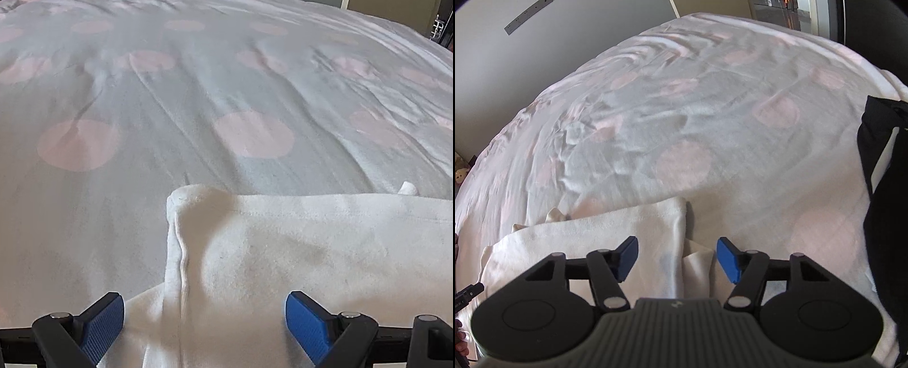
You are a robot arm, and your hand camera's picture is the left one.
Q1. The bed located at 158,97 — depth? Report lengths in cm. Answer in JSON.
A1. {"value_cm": 34.0}

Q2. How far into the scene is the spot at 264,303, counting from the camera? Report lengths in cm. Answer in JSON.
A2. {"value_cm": 17.2}

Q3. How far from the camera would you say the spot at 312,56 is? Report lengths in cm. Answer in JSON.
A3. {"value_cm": 50.5}

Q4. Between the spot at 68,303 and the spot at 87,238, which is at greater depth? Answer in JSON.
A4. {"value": "spot at 87,238"}

